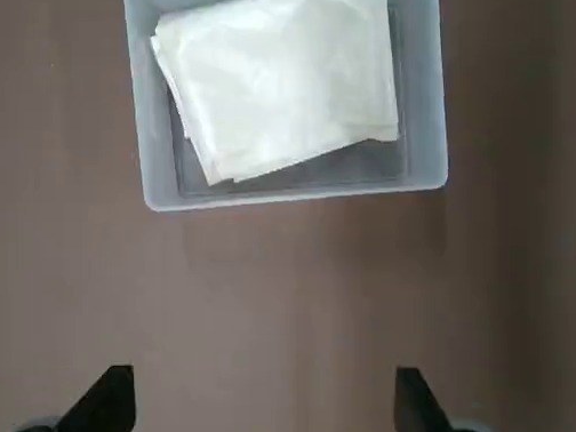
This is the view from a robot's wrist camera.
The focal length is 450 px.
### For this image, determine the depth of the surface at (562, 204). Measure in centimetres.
That's 56.6 cm.

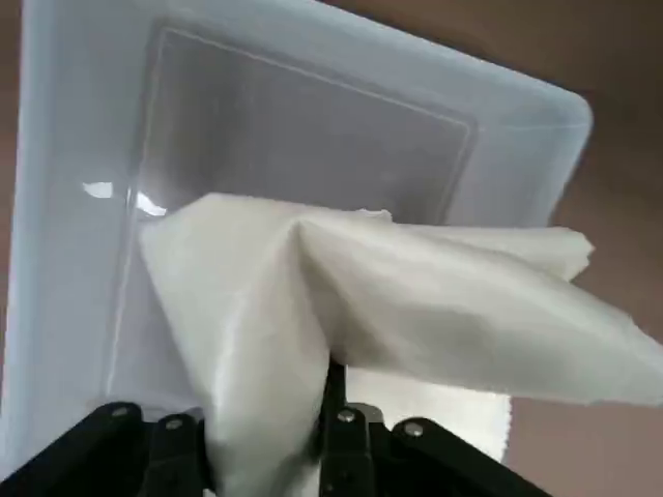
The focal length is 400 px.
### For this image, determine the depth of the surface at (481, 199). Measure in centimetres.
That's 25.7 cm.

